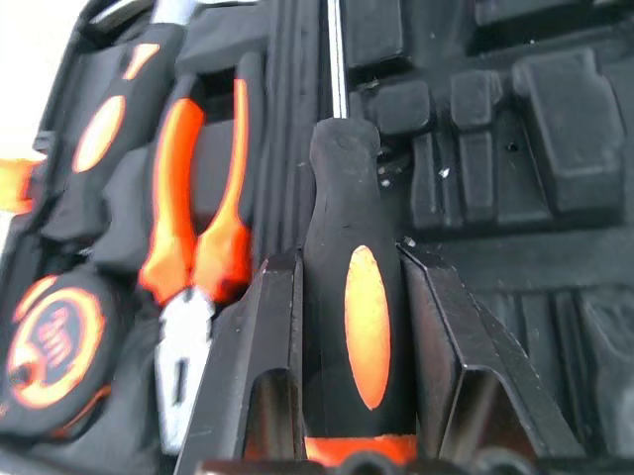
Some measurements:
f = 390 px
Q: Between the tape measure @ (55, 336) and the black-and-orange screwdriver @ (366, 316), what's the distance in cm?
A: A straight line from the tape measure @ (55, 336) to the black-and-orange screwdriver @ (366, 316) would be 13.7 cm long.
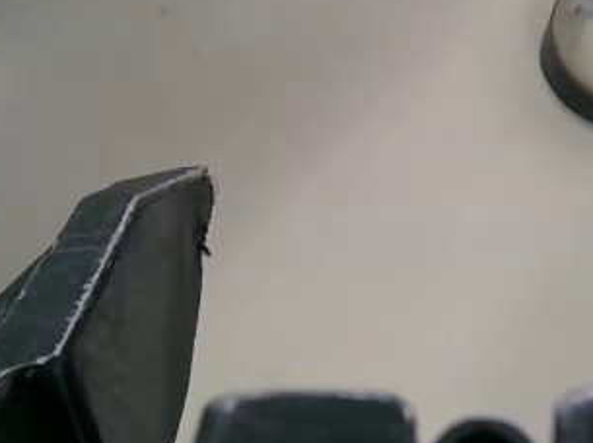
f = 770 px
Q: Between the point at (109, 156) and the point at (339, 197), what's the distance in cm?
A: A straight line from the point at (109, 156) to the point at (339, 197) would be 7.4 cm long.
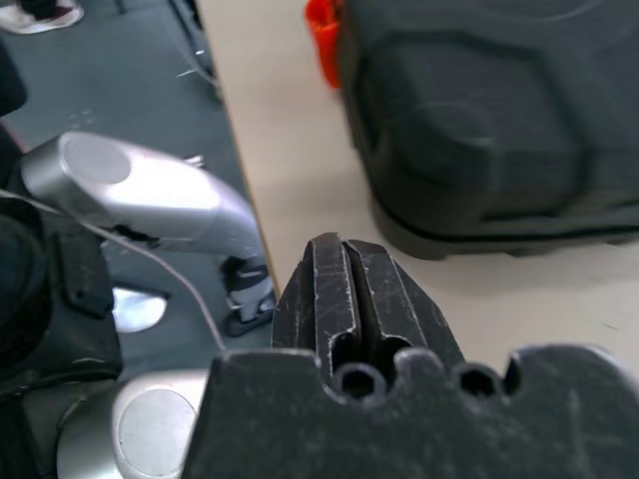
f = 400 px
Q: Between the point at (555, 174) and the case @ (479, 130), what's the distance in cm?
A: A straight line from the point at (555, 174) to the case @ (479, 130) would be 3.0 cm long.
